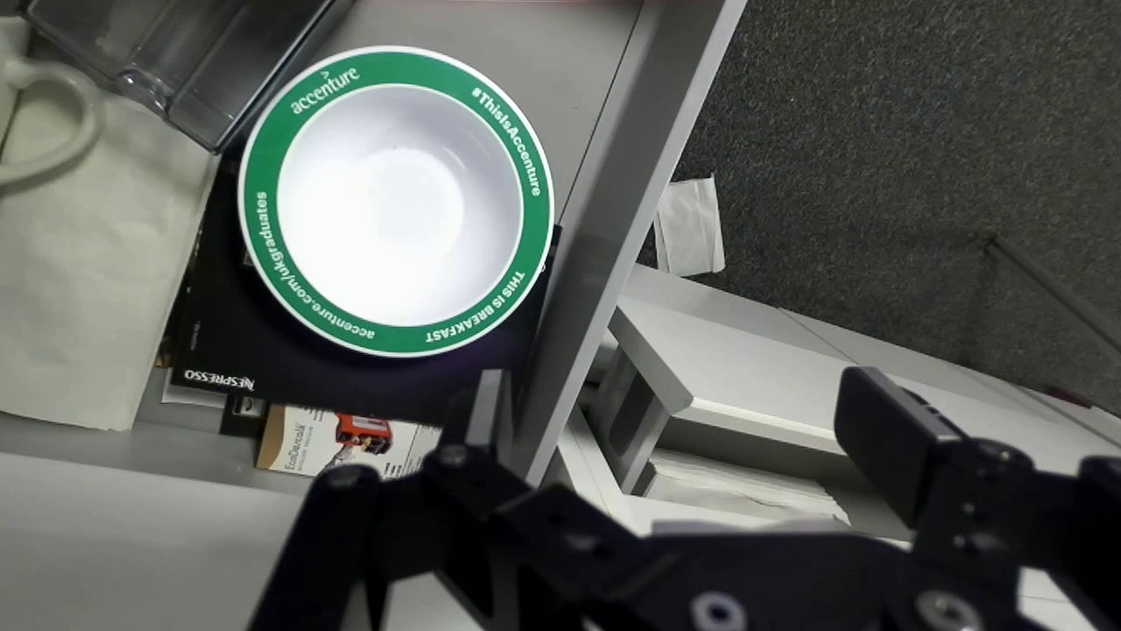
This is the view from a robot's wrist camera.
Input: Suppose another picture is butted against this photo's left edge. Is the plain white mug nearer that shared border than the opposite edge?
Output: yes
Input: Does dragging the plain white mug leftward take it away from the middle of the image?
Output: yes
